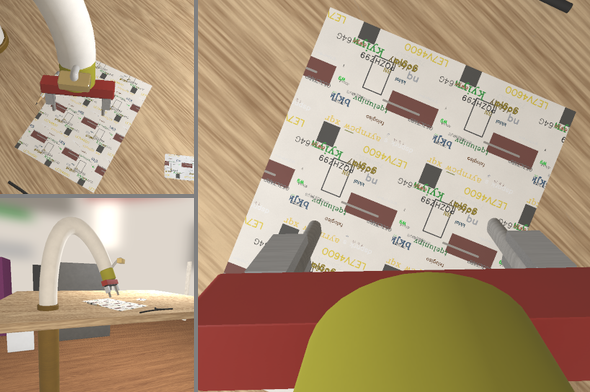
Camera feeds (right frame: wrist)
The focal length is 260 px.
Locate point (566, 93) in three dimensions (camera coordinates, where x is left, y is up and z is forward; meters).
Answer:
(-0.137, 0.082, 0.210)

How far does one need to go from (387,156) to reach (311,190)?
66mm

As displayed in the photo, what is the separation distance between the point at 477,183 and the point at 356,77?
0.126 meters

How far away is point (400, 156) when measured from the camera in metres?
0.208

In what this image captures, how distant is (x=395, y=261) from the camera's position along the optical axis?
209mm

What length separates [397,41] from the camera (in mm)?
206

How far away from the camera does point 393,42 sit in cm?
20.6

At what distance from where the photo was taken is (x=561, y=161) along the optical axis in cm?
21.1

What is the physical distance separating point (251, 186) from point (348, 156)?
80mm

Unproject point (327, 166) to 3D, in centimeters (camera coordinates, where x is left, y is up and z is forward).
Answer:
(5.2, 2.3, 20.7)

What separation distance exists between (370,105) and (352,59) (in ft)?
0.125

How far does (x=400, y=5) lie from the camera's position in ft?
0.676

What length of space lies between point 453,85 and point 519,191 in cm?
9.9

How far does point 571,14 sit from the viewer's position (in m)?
0.209

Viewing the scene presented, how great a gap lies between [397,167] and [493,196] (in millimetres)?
79

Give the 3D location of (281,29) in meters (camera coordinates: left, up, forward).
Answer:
(0.087, 0.129, 0.204)

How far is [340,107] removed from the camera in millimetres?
206

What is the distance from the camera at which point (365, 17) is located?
205 mm
